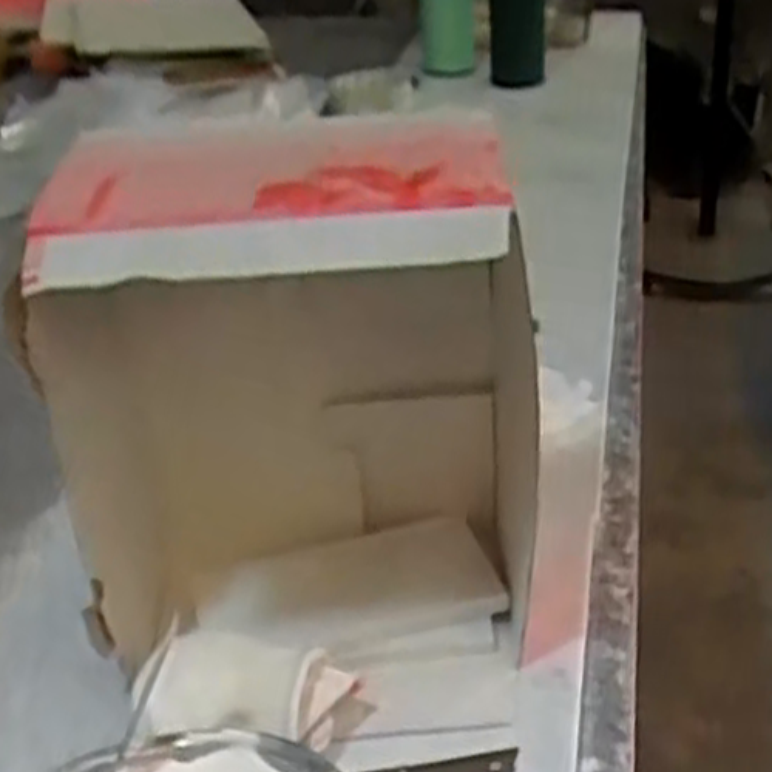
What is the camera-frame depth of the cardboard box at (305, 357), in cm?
54.9
